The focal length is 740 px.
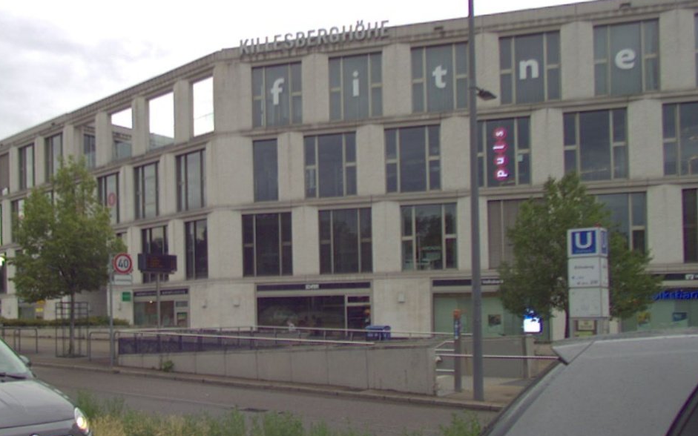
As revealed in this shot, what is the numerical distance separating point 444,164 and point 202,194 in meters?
13.2

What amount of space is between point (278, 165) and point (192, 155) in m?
5.76

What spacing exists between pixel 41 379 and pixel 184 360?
1389 cm

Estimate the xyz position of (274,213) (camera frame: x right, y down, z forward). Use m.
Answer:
(-4.03, -0.24, 40.19)

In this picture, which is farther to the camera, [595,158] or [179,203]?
[595,158]

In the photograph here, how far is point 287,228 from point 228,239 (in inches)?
128

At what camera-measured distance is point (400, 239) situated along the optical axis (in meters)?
39.5

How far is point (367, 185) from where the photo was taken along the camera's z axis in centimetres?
3974

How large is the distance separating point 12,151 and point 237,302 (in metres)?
27.9

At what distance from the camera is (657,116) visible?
127 ft

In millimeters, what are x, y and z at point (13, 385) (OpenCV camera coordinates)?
(-2359, 1142, 4853)

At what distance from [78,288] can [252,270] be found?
62.0ft

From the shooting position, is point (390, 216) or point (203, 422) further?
point (390, 216)

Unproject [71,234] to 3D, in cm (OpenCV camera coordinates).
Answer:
(-897, 44, 2306)

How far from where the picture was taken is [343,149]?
133 feet

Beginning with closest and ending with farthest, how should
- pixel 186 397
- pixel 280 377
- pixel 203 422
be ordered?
pixel 203 422 < pixel 186 397 < pixel 280 377

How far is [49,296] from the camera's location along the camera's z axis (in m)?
22.6

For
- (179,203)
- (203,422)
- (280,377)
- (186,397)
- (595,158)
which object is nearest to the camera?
(203,422)

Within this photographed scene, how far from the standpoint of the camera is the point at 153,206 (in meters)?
44.6

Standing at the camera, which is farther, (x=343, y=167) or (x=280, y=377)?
(x=343, y=167)

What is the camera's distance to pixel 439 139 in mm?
39996

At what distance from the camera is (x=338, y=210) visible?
39.9 m

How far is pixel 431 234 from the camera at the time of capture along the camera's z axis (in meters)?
43.8
